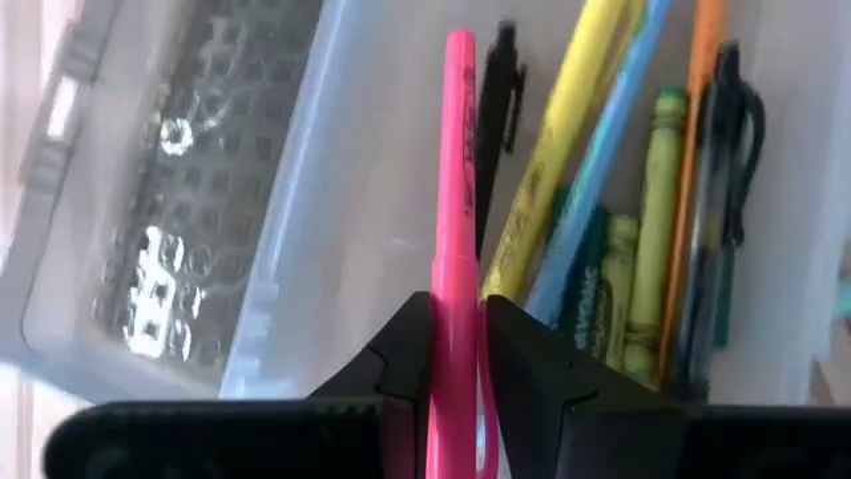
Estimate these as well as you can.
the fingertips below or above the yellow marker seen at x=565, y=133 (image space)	below
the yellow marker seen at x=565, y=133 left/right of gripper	right
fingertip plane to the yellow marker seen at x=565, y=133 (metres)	0.029
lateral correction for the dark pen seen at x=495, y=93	right
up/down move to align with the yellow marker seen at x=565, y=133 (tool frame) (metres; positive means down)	-0.043
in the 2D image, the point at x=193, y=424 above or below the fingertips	below
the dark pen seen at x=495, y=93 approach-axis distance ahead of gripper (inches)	1.8
